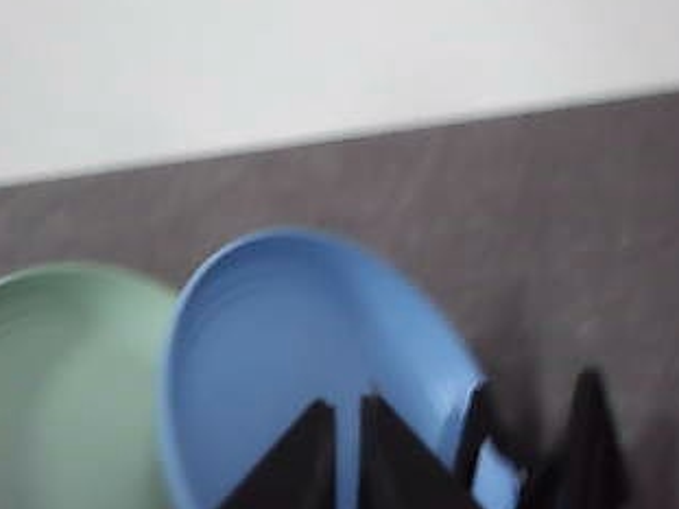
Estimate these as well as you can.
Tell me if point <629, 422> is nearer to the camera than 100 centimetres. yes
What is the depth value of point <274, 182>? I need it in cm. 84.7 centimetres
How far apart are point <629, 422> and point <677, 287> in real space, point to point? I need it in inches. 4.3 inches
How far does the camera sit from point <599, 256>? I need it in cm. 62.8 centimetres
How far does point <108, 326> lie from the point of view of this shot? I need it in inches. 21.2 inches
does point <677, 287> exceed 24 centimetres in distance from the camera yes
